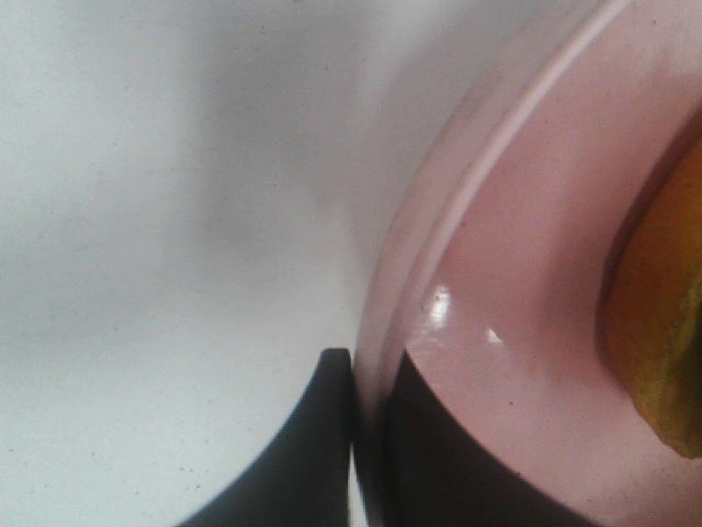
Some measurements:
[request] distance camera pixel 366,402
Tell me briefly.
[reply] The estimated depth of pixel 366,402 from the camera is 0.094 m.
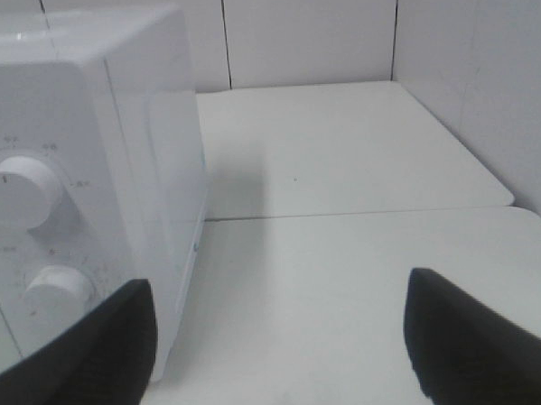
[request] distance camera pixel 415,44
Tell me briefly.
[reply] The estimated depth of pixel 415,44 from the camera is 0.859 m.
